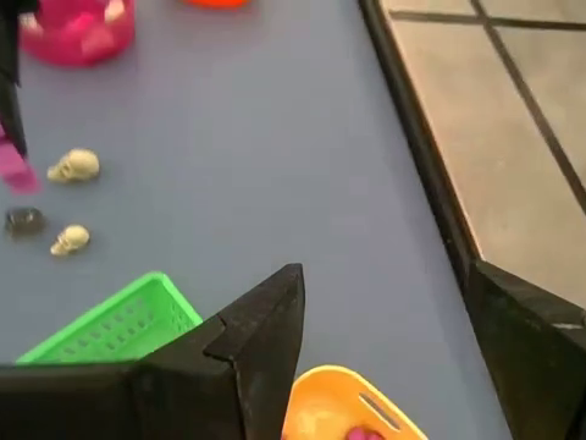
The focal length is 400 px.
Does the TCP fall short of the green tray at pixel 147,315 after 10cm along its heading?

Yep.

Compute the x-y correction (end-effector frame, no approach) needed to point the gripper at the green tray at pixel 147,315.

Translate 13.8cm left and 9.1cm down.

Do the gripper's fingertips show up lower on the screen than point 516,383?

Nope.

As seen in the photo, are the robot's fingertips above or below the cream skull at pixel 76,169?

The robot's fingertips appear below the cream skull at pixel 76,169 in the photo.

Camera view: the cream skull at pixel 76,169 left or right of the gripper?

Left!

